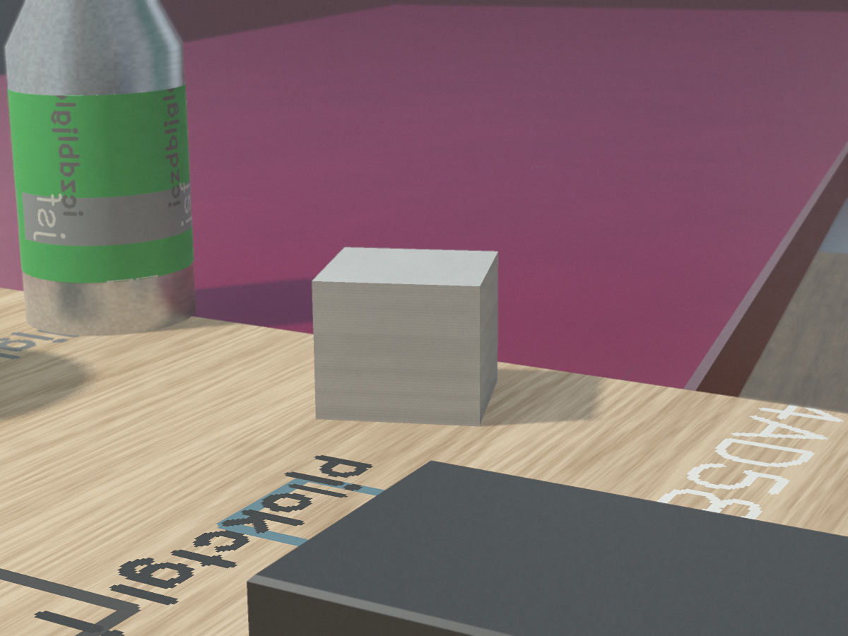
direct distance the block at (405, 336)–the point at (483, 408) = 2.6 cm
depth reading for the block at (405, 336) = 34.9 cm
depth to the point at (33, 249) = 42.8 cm
